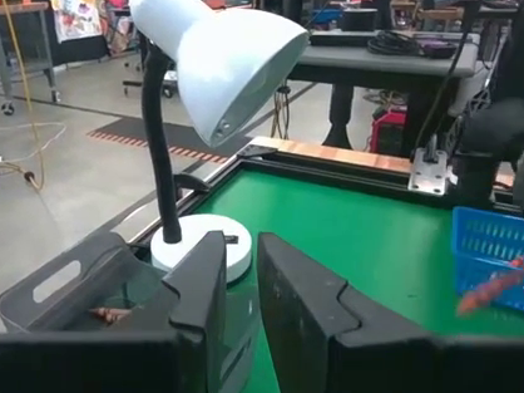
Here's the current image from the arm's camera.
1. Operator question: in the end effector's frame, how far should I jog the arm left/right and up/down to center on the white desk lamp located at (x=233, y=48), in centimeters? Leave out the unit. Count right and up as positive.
1.1, 4.2
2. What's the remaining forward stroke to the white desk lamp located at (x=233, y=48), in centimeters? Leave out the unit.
23.4
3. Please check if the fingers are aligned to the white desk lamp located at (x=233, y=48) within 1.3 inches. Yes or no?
no
